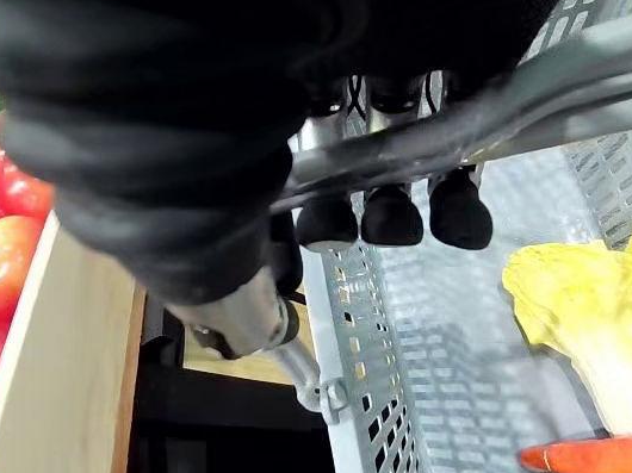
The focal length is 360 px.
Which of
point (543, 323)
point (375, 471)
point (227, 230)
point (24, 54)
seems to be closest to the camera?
point (24, 54)

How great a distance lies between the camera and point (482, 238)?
0.363 ft

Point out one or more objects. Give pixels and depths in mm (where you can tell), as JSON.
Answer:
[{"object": "yellow-white cabbage", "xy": [611, 324], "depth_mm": 236}, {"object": "orange carrot", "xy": [629, 461]}]

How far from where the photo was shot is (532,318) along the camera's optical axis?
0.278 m

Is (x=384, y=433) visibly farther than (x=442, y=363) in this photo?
No

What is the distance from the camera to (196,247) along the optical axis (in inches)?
2.38

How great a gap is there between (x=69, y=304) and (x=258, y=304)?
0.574ft

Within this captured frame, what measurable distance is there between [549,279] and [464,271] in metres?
0.075

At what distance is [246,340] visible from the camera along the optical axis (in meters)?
0.086

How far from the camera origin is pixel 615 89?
0.077 m

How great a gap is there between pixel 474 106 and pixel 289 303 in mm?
68

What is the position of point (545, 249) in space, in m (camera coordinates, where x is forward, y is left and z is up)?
(0.286, -0.185, -0.010)

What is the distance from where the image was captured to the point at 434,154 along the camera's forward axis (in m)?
0.093

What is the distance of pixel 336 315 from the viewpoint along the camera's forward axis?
193mm

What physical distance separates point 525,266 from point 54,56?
31.8 centimetres

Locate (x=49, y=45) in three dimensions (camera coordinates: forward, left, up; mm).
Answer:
(40, 29, 21)

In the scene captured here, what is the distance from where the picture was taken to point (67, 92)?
44 millimetres

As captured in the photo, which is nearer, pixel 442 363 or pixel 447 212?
pixel 447 212
